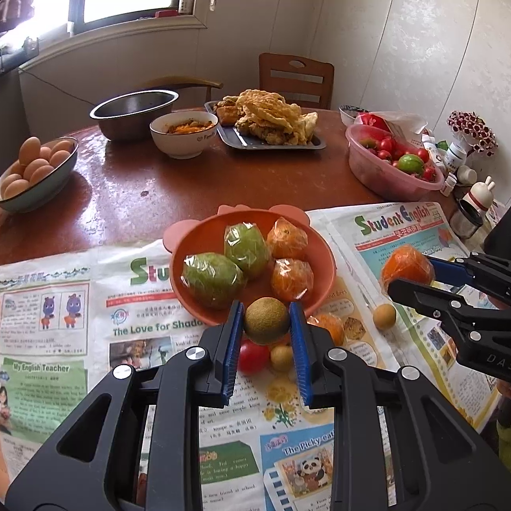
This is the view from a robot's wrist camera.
Were the photo reflected across its vertical midline, where would the steel bowl at [124, 118] end up, left or right?
right
Suppose a camera move to centre the steel bowl at [124, 118] is too large. Which side of centre will the steel bowl at [124, 118] end up on, left or right?
right
